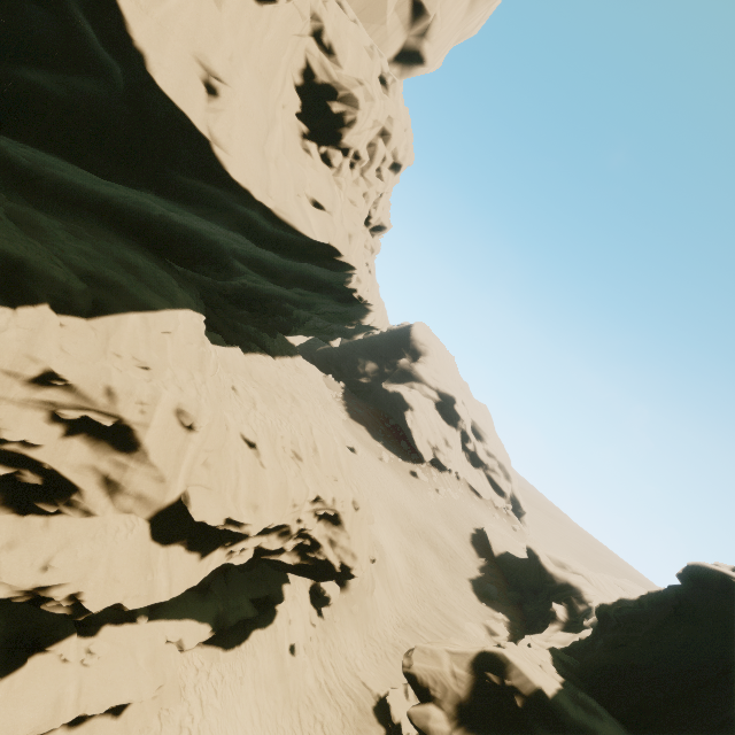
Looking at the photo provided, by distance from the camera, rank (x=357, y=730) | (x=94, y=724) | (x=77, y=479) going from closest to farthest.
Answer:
1. (x=77, y=479)
2. (x=94, y=724)
3. (x=357, y=730)

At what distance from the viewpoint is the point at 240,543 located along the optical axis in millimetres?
11805

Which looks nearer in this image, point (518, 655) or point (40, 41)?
point (40, 41)

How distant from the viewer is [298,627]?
1744 cm

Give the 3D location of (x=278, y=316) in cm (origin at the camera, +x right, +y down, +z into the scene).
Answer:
(-627, -360, 2589)

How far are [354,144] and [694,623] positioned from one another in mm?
22788

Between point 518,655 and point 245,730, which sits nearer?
point 245,730

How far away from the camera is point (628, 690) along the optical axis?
45.2ft

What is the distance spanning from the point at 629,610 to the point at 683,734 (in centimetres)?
544

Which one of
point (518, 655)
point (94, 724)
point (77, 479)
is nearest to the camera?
point (77, 479)

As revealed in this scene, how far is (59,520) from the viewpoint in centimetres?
834

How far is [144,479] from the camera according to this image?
9.48 metres

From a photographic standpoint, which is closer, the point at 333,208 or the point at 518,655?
the point at 333,208

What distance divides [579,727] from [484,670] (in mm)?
3102

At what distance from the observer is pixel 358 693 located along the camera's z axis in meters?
17.4

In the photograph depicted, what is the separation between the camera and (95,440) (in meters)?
9.02

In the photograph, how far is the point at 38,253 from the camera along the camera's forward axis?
966cm

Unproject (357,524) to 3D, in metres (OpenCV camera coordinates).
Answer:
(-0.44, 7.11, 16.67)

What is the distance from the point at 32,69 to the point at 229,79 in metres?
3.37

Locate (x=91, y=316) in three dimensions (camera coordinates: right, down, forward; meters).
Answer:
(-7.51, -1.39, 9.99)

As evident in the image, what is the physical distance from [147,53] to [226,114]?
155 centimetres

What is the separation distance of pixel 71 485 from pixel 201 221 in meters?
8.24

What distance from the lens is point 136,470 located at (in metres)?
9.38
